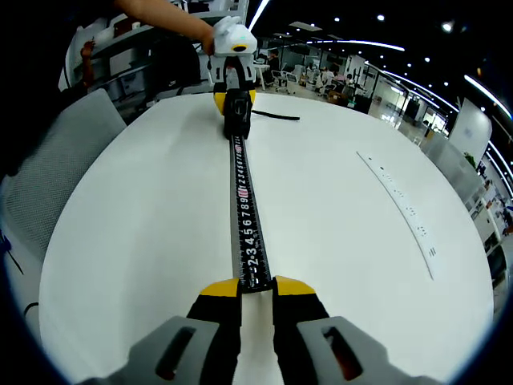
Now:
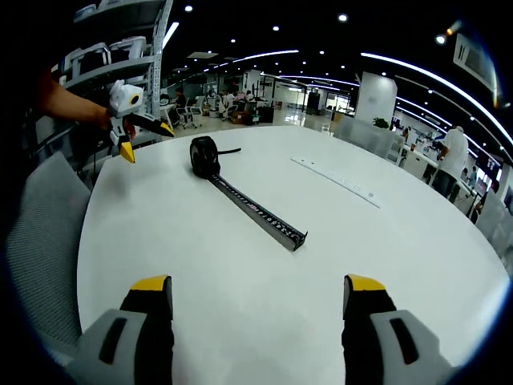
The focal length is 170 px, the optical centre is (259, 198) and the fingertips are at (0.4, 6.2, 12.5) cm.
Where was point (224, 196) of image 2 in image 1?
[228, 165]
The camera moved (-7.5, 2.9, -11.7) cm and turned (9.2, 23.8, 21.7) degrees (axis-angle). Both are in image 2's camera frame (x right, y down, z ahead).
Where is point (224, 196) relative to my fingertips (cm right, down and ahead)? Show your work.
Match in image 1: (228, 165)
Lens distortion: small
Without the rotation = (228, 165) rotated by (-9.2, -23.8, -21.7) degrees = (139, 220)
Parallax in x = 139 - 224 = -85 px
Pixels from centre = 139 - 259 = -120 px
Depth = (focal length · move right - pixels from centre · move ahead) / parallax = (170 · (-7.5) - (-120) · (-11.7)) / (-85) = (-1275 - 1404) / (-85) = -2679 / (-85) = 31.5 cm
Right of the camera ≈ -6.5 cm
Down from the camera ≈ -0.2 cm
Offset = (right, down, depth) - fingertips = (-6.5, -0.2, 31.5) - (0.4, 6.2, 12.5) = (-6.9, -6.4, 19.0) cm
Between the fingers? no
